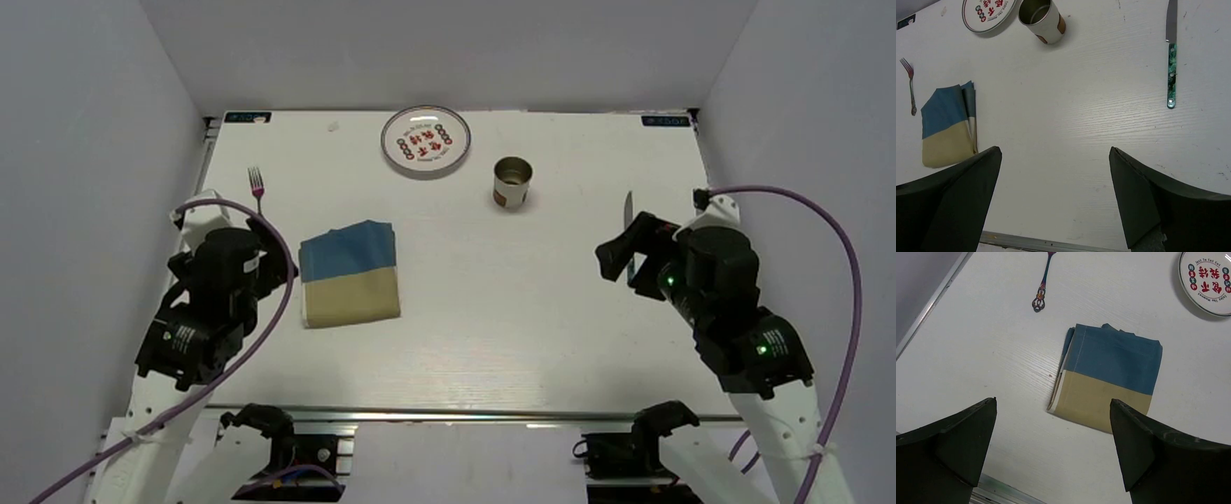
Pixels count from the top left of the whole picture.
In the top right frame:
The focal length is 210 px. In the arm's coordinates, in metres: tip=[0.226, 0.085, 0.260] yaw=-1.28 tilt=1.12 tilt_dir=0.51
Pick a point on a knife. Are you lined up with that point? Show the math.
Knife: pixel (1171, 63)
Spot straight below the gripper: (1117, 161)
Gap right in the picture ~ 0.102 m
Gap up in the picture ~ 0.167 m
Picture right, in the arm's axes = (cos(yaw), sin(yaw)) = (cos(-1.28), sin(-1.28)) = (0.287, -0.958)
Picture up, in the arm's axes = (-sin(yaw), cos(yaw)) = (0.958, 0.287)
Move = gap right * picture right + gap up * picture up = 0.102 * (0.287, -0.958) + 0.167 * (0.958, 0.287) = (0.189, -0.050) m
Goal = tip + move = (0.226, 0.085) + (0.189, -0.050) = (0.415, 0.035) m
Length of the move = sqrt(0.189**2 + (-0.050)**2) = 0.196 m
Lined up (within 0.02 m)? 0.196 >= 0.02, so no
